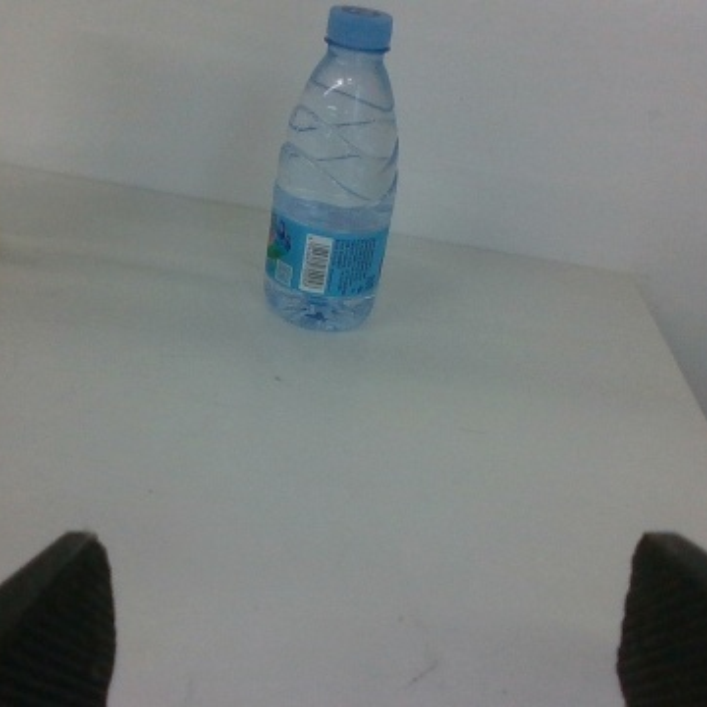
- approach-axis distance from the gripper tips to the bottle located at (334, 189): 35.2 cm
